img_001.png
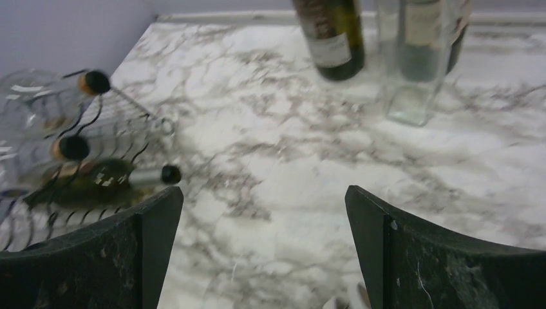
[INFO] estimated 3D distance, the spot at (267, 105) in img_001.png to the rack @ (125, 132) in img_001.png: 241 mm
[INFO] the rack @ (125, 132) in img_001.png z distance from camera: 460 mm
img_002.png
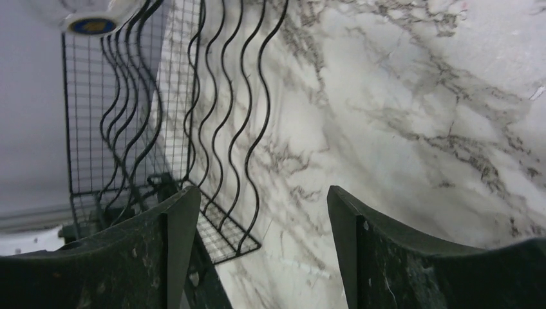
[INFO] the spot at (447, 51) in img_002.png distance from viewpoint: 147 mm
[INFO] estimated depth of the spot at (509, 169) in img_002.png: 130 mm
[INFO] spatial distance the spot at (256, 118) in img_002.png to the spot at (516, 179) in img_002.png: 208 mm
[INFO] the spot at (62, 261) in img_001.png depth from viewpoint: 64 mm
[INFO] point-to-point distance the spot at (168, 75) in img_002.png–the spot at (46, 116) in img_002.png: 256 mm
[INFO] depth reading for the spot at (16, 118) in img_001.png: 354 mm
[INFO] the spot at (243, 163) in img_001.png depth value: 402 mm
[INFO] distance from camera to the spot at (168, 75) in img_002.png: 471 mm
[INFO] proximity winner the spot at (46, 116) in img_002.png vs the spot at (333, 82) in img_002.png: the spot at (333, 82) in img_002.png
